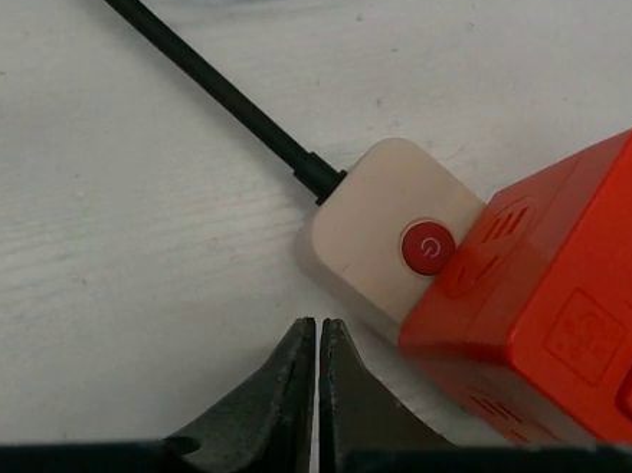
- depth at point (235, 283): 175 mm
- range delta point (197, 78) minus point (578, 377): 75 mm
- point (396, 145) or point (562, 48) in front: point (396, 145)
